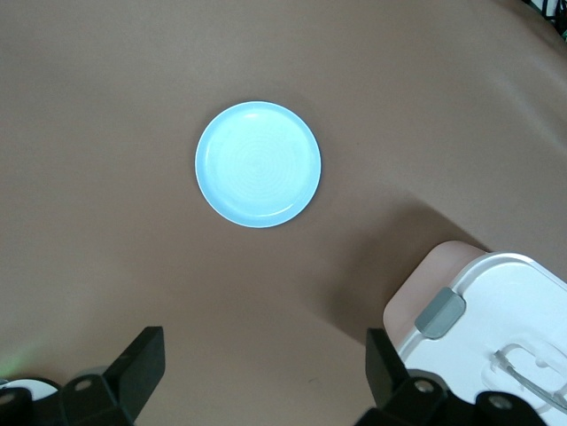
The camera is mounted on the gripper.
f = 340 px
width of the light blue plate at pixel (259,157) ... 18.7 cm.
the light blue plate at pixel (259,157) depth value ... 51.8 cm.
